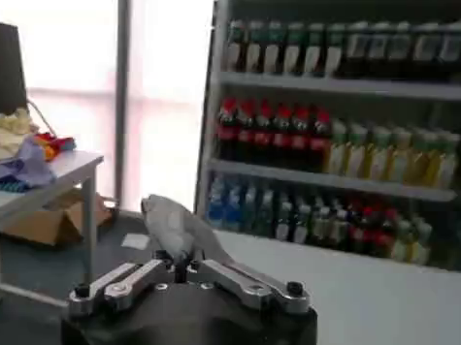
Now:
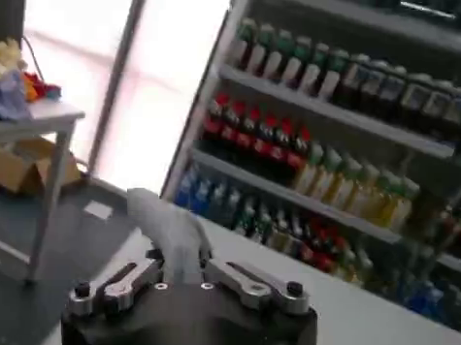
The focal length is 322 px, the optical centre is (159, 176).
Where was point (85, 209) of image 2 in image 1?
[123, 244]
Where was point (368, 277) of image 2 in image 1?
[432, 242]
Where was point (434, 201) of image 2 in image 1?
out of view
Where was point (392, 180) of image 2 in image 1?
[427, 137]
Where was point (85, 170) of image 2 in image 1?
[113, 205]
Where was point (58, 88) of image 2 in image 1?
[72, 139]
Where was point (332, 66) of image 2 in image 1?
[331, 42]
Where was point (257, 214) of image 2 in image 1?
[295, 207]
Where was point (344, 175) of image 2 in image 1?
[374, 146]
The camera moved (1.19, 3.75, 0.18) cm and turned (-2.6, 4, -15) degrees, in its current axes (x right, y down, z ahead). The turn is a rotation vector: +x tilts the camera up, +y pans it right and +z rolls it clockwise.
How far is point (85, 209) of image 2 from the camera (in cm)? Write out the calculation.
Same point in image 1: (123, 244)
Lens distortion: small
Without the rotation = (123, 244) rotated by (2.6, -4, 15) degrees = (86, 215)
Disparity in y = 215 − 209 = 6 px, too small to triangulate
Estimated depth ≈ 199.0 cm
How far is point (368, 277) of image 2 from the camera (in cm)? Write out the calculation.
Same point in image 1: (432, 242)
Lens distortion: small
Without the rotation = (432, 242) rotated by (2.6, -4, 15) degrees = (370, 285)
Disparity in y = 285 − 277 = 8 px, too small to triangulate
Estimated depth ≈ 129.0 cm
